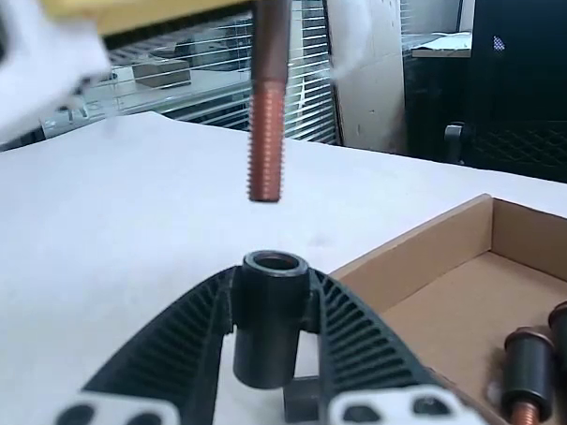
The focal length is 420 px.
What's the range from the camera to the point at (442,103)? Answer: Roughly 56.9 inches.
Which one's further back, the point at (402,131) or the point at (121,277)? Answer: The point at (402,131).
How far are the point at (121,277) and the point at (187,154) from each other? Answer: Roughly 10.9 inches.
Between the point at (187,154) and the point at (95,205), which is nearer the lens? Answer: The point at (95,205).
does the point at (183,156) exceed 10 inches in distance from the camera
Return a boolean. Answer: True
What distance separates the point at (390,282) from the camera? Answer: Roughly 9.4 inches.
The point at (402,131) and the point at (390,282): distance? Answer: Roughly 44.9 inches.
